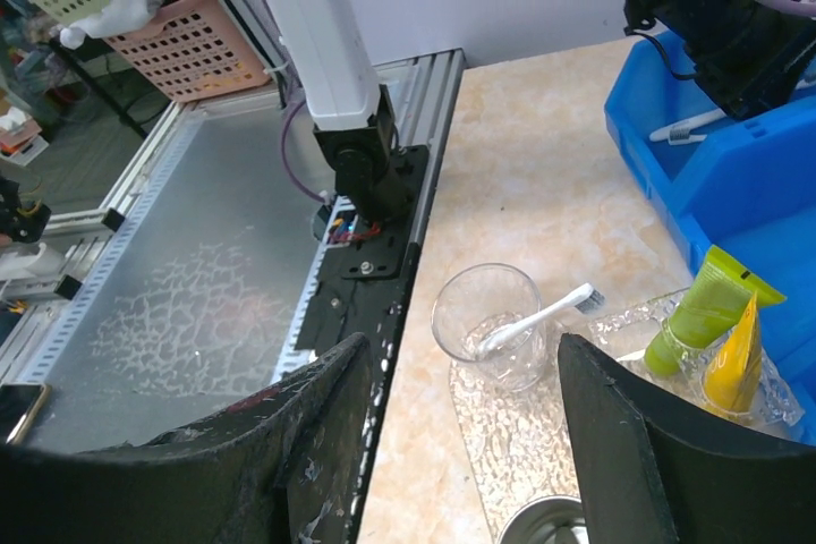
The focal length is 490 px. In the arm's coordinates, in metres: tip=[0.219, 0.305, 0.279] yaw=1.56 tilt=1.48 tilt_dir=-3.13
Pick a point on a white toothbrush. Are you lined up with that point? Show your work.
White toothbrush: pixel (585, 299)
Going straight down, the gripper lands at: (566, 504)
Error right in the picture: about 0.036 m
Error up in the picture: about 0.077 m
Picture right, in the arm's axes = (cos(yaw), sin(yaw)) = (cos(1.56), sin(1.56)) = (0.011, 1.000)
Picture up, in the arm's axes = (-sin(yaw), cos(yaw)) = (-1.000, 0.011)
Move = error right * picture right + error up * picture up = 0.036 * (0.011, 1.000) + 0.077 * (-1.000, 0.011) = (-0.077, 0.037) m
New position = tip + move = (0.219, 0.305) + (-0.077, 0.037) = (0.142, 0.342) m
Length of the move = sqrt((-0.077)^2 + 0.037^2) = 0.085 m
Lined up (within 0.02 m)? 0.085 >= 0.02, so no
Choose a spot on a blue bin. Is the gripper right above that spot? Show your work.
Blue bin: pixel (815, 186)
Going straight down, the gripper lands at: (566, 504)
Error right in the picture: about 0.237 m
Error up in the picture: about 0.226 m
Picture right, in the arm's axes = (cos(yaw), sin(yaw)) = (cos(1.56), sin(1.56)) = (0.011, 1.000)
Picture up, in the arm's axes = (-sin(yaw), cos(yaw)) = (-1.000, 0.011)
Move = error right * picture right + error up * picture up = 0.237 * (0.011, 1.000) + 0.226 * (-1.000, 0.011) = (-0.223, 0.239) m
New position = tip + move = (0.219, 0.305) + (-0.223, 0.239) = (-0.004, 0.544) m
Length of the move = sqrt((-0.223)^2 + 0.239^2) = 0.327 m
Lined up (within 0.02 m)? 0.327 >= 0.02, so no
